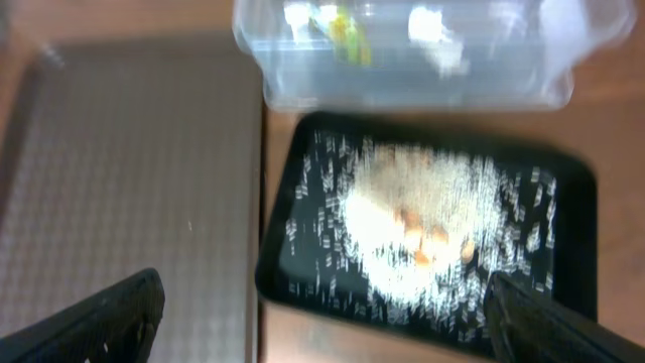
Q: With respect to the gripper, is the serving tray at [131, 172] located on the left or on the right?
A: Left
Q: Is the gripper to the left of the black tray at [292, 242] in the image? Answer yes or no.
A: No
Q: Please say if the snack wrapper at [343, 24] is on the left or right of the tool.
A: Right
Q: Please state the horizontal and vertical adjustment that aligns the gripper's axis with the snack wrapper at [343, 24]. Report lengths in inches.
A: Right by 1.0 in and up by 3.1 in
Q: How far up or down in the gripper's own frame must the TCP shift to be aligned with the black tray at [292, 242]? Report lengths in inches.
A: Down by 4.6 in
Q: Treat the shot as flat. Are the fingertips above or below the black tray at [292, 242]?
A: Below
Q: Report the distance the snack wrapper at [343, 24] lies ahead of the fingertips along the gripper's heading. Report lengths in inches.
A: 13.8 in
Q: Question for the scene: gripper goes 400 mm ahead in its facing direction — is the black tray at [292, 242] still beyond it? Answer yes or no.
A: No
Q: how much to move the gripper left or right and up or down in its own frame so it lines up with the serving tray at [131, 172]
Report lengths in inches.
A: Left by 8.2 in and down by 2.8 in
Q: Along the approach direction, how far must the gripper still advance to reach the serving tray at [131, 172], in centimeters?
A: 25.5 cm
